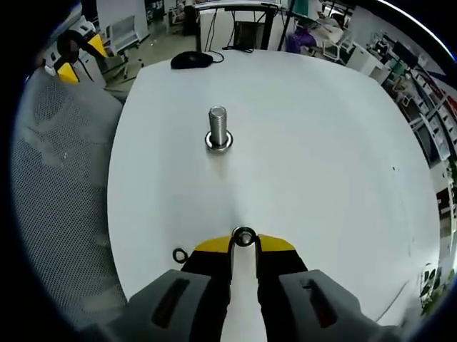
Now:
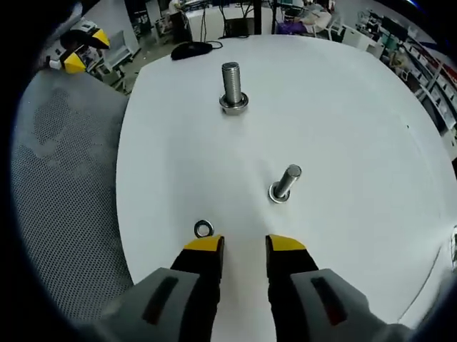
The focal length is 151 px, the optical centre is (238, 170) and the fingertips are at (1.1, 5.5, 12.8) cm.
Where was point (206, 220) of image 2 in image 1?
[182, 248]
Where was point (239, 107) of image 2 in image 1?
[223, 148]
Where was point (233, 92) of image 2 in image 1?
[218, 135]
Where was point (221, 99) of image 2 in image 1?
[207, 138]
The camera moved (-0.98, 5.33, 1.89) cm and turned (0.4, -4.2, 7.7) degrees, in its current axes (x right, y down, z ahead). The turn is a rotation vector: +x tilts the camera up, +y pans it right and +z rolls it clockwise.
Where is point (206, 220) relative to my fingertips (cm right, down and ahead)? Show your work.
In image 1: (182, 248)
Lens distortion: too large to triangulate
Estimated depth ≈ 13.5 cm
Right of the camera ≈ -3.1 cm
Down from the camera ≈ 4.8 cm
Offset = (right, down, depth) − fingertips = (-3.1, 4.8, 13.5) − (1.1, 5.5, 12.8) = (-4.2, -0.7, 0.7) cm
Between the fingers? maybe
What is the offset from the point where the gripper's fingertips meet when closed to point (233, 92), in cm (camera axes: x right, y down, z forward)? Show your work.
In image 1: (218, 135)
Lens distortion: too large to triangulate
Estimated depth ≈ 15.9 cm
Right of the camera ≈ -0.7 cm
Down from the camera ≈ -9.1 cm
Offset = (right, down, depth) − fingertips = (-0.7, -9.1, 15.9) − (1.1, 5.5, 12.8) = (-1.8, -14.6, 3.1) cm
Between the fingers? no
